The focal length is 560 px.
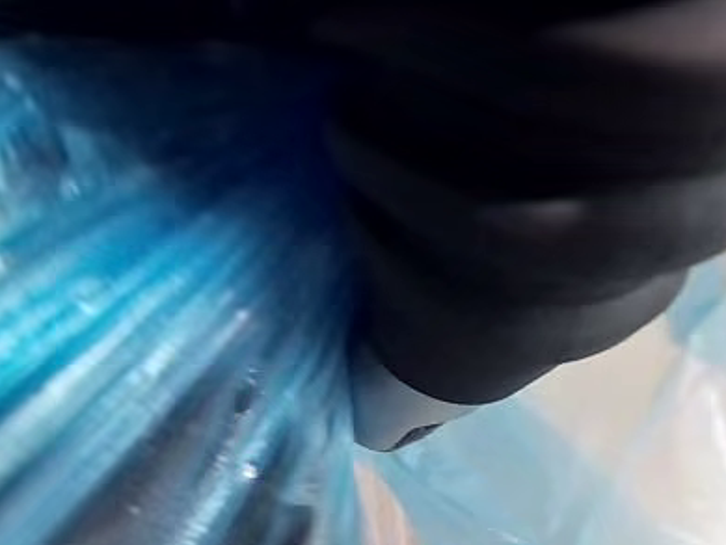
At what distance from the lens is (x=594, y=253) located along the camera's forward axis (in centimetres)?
5.9

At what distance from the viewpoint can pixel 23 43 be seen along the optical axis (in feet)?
0.261

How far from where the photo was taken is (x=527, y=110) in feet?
0.173

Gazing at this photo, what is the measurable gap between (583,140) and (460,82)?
1.4 centimetres

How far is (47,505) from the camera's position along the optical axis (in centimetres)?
10.3

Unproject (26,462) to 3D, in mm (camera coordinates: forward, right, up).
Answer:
(102, -66, -37)

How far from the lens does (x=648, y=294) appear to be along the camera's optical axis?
0.269 feet

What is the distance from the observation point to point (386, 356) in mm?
76

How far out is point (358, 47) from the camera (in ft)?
0.235

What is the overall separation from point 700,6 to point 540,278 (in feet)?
0.101

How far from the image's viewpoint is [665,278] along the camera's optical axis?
8.3 cm

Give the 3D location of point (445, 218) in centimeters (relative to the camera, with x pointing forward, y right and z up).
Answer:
(6.3, 0.9, 0.6)

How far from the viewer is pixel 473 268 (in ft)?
0.212

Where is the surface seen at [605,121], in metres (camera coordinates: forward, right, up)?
(0.051, 0.020, 0.012)
